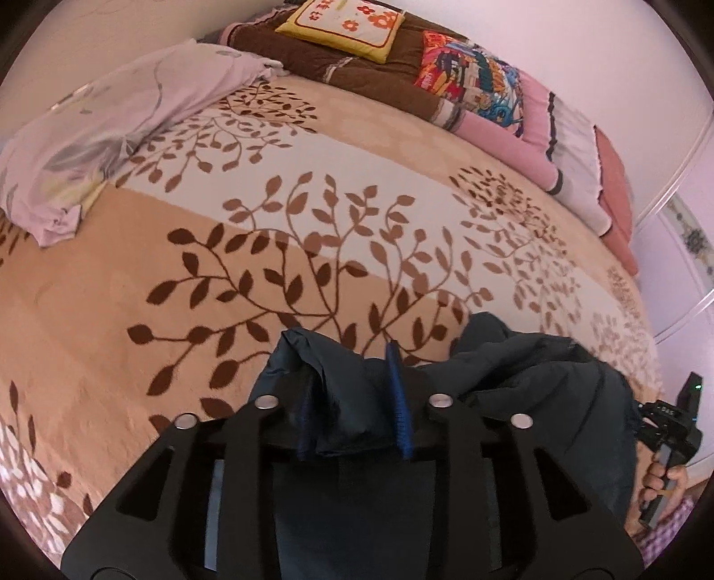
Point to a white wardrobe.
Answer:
(687, 232)

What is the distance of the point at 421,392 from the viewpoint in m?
0.084

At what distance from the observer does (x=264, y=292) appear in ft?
0.745

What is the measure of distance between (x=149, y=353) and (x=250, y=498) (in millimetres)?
188

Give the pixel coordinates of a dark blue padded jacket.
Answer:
[527,383]

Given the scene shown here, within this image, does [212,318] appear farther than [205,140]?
No

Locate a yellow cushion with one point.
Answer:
(348, 22)

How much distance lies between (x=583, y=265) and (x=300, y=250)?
2.144ft

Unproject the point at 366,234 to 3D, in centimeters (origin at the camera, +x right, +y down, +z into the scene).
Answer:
(1.5, -5.6, 29.9)

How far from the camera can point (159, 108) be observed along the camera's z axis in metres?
0.286

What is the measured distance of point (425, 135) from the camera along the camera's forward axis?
1.740ft

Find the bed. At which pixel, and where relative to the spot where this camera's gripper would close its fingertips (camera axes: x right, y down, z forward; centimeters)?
(312, 222), offset (-4.3, -10.2, 15.5)

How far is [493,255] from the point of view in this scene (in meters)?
0.363

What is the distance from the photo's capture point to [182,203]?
0.249 metres

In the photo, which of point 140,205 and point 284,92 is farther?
point 284,92

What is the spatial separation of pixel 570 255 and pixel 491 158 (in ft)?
1.069

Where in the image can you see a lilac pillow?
(103, 125)

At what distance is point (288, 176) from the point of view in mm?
317

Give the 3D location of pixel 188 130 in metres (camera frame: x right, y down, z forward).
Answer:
(-0.258, -0.242, 0.319)

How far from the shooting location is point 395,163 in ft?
1.359

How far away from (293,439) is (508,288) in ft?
1.177

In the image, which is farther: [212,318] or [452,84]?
[452,84]
